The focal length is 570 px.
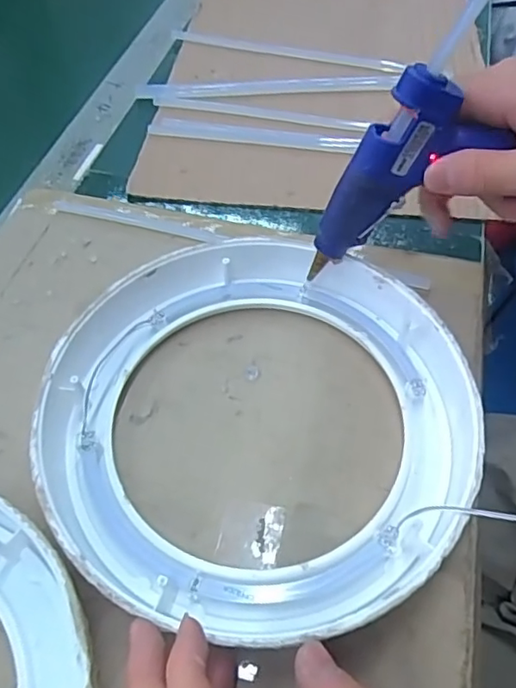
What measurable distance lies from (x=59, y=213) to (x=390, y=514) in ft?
0.98

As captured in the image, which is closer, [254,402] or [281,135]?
[254,402]

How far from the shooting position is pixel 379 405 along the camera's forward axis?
0.32 metres

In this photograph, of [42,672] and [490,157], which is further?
[490,157]

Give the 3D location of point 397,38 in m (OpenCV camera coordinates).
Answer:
(0.166, -0.364, 0.667)

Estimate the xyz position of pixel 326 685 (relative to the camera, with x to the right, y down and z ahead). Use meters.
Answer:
(0.024, 0.118, 0.202)

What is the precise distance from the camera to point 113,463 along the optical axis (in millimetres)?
293

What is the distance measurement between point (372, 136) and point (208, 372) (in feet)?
0.51

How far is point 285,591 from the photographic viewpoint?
254 millimetres

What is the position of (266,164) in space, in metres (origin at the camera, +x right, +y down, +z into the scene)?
(0.007, -0.140, 0.440)

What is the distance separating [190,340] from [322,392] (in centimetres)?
8.4

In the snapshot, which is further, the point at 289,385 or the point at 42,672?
the point at 289,385

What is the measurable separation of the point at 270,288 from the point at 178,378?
78 millimetres

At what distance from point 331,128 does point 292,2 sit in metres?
0.29

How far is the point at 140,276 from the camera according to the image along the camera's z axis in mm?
336

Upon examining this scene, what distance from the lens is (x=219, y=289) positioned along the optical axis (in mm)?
346

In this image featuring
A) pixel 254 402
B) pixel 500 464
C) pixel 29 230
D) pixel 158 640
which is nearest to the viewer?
pixel 158 640

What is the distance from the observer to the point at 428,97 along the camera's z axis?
259 millimetres

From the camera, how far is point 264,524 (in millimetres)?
283

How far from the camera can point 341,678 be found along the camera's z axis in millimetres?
204

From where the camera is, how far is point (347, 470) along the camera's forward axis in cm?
29.8

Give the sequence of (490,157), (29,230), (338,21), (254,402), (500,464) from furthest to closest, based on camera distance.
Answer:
(338,21)
(29,230)
(500,464)
(254,402)
(490,157)

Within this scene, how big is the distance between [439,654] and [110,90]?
49.4cm
